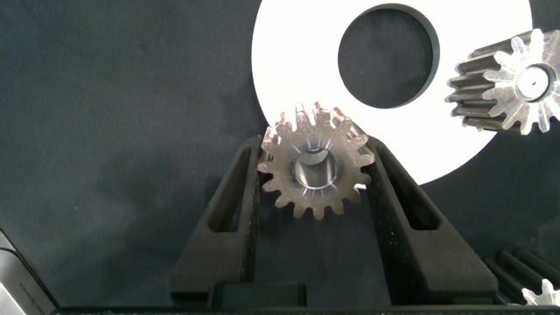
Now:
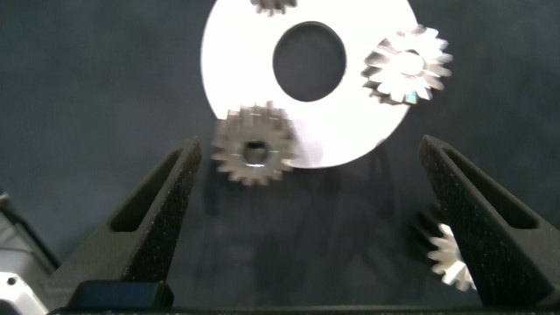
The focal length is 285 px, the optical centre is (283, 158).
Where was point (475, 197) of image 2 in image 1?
on the gripper
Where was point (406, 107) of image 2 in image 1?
[494, 134]
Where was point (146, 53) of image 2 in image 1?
[169, 32]
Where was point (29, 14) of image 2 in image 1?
out of view
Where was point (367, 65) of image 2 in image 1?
[460, 75]
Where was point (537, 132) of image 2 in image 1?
out of view
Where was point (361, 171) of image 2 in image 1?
hidden
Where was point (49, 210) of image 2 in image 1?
[36, 216]
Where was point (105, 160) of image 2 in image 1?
[108, 162]
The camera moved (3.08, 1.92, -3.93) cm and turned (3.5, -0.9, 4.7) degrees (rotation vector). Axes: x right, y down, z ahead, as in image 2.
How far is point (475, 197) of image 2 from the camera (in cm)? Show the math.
Same point in image 1: it moves with the camera, so can't triangulate
Estimated depth ~ 8.8 cm
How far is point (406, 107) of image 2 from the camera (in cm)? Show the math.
Same point in image 1: (494, 134)
Lens distortion: small
With the camera's turn undone = (494, 134) rotated by (-3.5, 0.9, -4.7) degrees = (498, 134)
Shift in x = 498 - 406 = 92 px
Pixels from centre = 498 - 283 = 215 px
Depth = (focal length * move right - pixels from centre * move ahead) / shift = (285 * 3.08 - 215 * (-3.93)) / 92 = (877.8 - (-844.95)) / 92 = 1722.75 / 92 = 18.7 cm
